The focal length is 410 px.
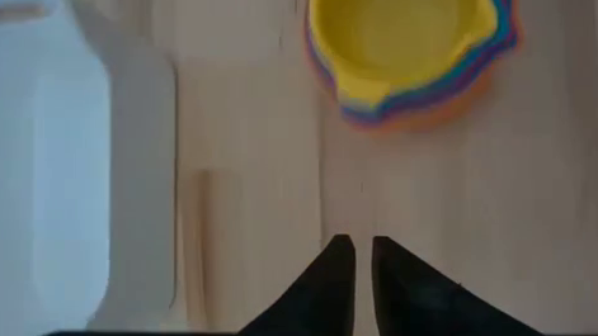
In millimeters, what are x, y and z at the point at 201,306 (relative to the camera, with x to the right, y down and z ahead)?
(-61, 87, 260)

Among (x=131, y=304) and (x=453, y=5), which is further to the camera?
(x=131, y=304)

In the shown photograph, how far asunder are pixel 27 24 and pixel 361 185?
21.9cm

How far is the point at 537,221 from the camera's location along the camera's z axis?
0.193 meters

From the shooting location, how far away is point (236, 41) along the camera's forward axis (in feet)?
0.856

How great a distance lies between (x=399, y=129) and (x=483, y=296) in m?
0.097

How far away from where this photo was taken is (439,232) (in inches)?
8.27

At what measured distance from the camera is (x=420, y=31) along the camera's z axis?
6.71 inches

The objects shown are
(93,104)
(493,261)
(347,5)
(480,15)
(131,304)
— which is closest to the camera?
(480,15)

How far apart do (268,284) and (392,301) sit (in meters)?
0.171

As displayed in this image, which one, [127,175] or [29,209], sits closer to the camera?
[127,175]

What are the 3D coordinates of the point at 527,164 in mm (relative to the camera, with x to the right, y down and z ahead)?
(114, -2, 197)

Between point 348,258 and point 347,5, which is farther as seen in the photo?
point 347,5

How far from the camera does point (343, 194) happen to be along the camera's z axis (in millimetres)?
231

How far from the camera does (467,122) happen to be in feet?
0.684

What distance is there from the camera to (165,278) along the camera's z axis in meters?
0.261

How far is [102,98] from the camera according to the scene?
29.5cm

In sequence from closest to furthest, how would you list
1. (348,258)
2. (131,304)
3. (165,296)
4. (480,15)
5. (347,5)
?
(348,258), (480,15), (347,5), (131,304), (165,296)

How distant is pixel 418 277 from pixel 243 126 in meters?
0.193

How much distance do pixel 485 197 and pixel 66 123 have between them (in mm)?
283

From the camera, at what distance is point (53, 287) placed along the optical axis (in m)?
0.300

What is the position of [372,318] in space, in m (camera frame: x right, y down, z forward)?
(0.041, 0.083, 0.220)

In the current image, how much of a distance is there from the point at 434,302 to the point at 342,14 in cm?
14.0
